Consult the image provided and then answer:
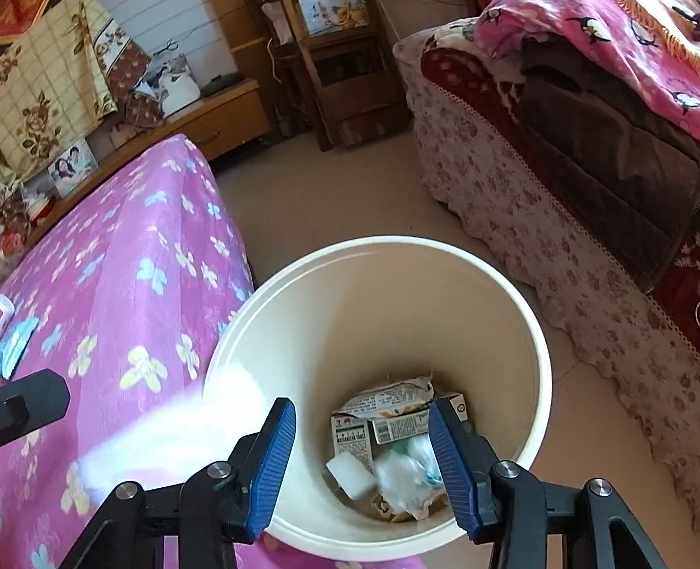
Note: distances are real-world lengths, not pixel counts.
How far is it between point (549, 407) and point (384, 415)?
0.798 feet

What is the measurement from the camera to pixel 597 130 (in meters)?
0.260

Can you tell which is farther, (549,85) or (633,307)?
(633,307)

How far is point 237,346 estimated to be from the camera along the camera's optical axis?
10.89 inches

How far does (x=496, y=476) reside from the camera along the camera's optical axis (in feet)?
0.220

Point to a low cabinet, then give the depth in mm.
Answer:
(216, 117), 1181 mm

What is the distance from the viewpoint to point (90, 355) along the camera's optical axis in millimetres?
183

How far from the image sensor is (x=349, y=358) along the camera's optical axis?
402 mm

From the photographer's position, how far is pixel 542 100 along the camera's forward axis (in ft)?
0.972

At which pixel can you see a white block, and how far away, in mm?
[351,473], 348 mm

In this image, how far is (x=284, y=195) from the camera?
3.848 feet

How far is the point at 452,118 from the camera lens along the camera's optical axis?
1.879 feet

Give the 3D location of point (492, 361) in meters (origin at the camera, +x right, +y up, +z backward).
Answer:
(0.136, -0.070, -0.283)

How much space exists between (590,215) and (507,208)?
0.259 m

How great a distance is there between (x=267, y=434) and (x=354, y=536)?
0.505 feet

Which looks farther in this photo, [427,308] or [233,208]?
[233,208]

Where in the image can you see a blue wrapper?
(11, 345)

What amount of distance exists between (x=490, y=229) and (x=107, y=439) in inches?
28.62

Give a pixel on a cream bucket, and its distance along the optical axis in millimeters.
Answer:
(534, 329), 205 millimeters

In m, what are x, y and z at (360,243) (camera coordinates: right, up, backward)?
(0.010, 0.039, -0.307)

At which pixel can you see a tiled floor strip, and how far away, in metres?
(343,202), 1.043 metres

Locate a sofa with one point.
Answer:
[566,244]

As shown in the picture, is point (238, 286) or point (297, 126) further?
point (297, 126)
